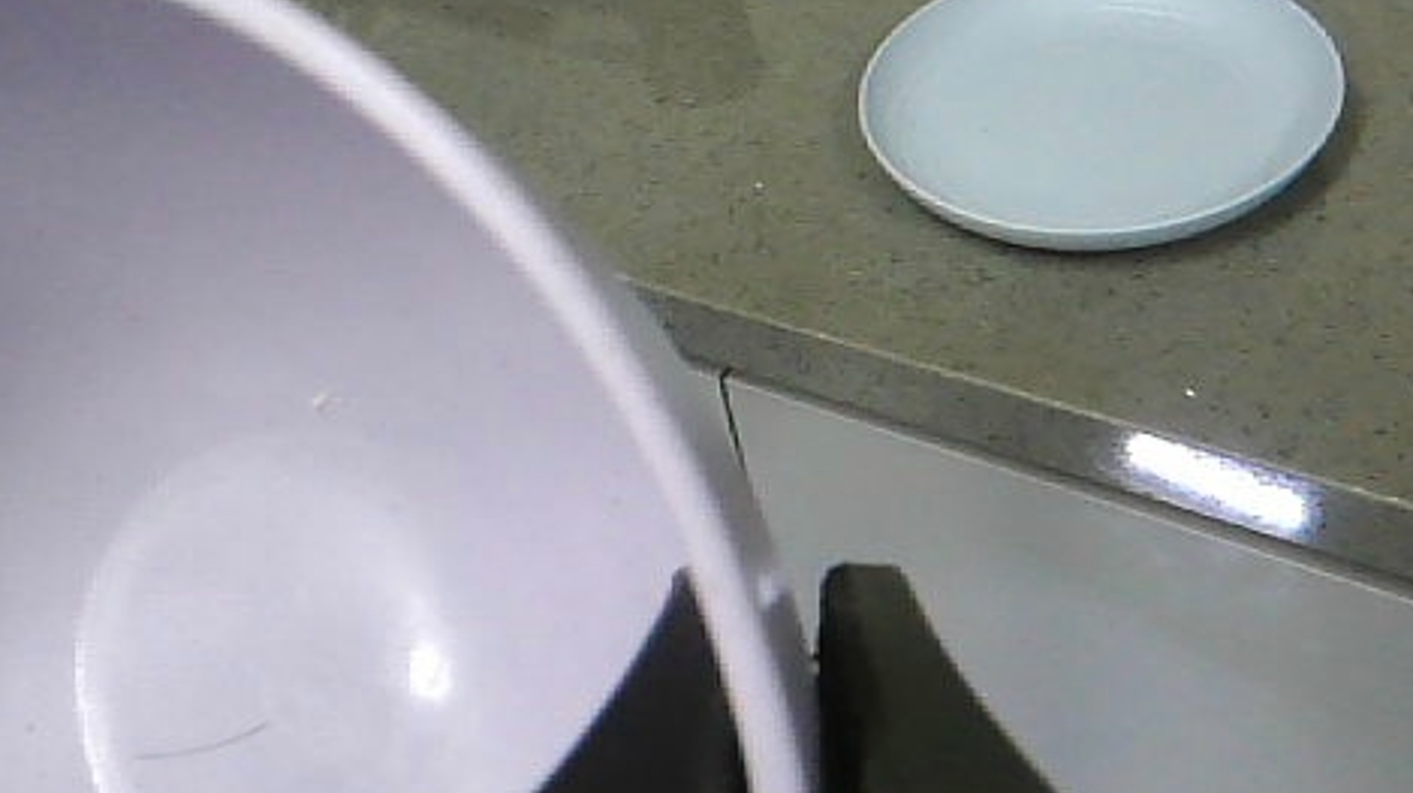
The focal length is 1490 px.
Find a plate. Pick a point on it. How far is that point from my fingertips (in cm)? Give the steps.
Where the fingertips would meet: pixel (787, 672), depth ≈ 12.0 cm
Plate: pixel (1074, 101), depth ≈ 74.5 cm
Forward = object depth − fingertip depth = 74.5 − 12.0 = 62.5 cm
Right of the fingertips ≈ 14.3 cm
Down from the fingertips ≈ -12.9 cm
Distance = √(forward² + right² + down²) = √(62.5² + 14.3² + (-12.9)²) = 65.4 cm
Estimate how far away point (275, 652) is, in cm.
15.8
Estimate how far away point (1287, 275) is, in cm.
64.1
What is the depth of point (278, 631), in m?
0.158
